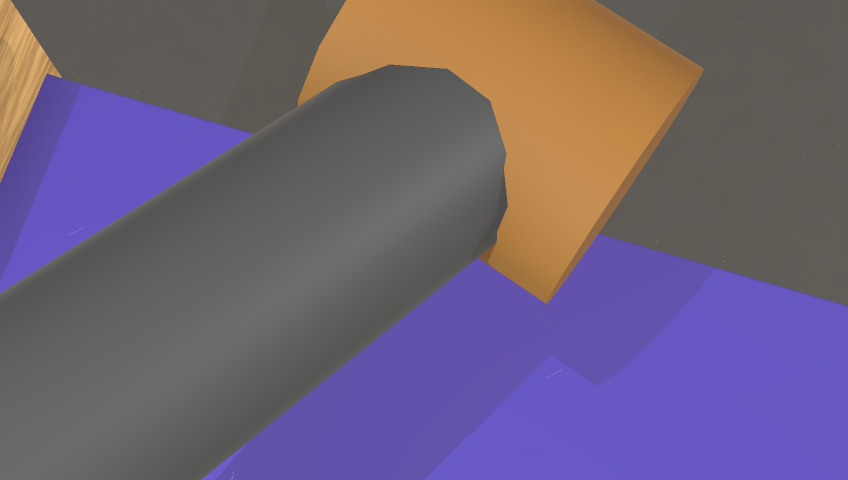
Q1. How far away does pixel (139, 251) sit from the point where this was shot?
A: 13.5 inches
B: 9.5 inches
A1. A

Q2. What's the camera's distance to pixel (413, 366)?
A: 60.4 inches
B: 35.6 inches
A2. B

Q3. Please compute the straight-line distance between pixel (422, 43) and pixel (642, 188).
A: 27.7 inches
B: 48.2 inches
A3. B

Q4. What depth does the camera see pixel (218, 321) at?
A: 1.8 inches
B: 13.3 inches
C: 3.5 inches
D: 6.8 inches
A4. B

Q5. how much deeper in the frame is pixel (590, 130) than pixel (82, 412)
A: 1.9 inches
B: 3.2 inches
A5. B

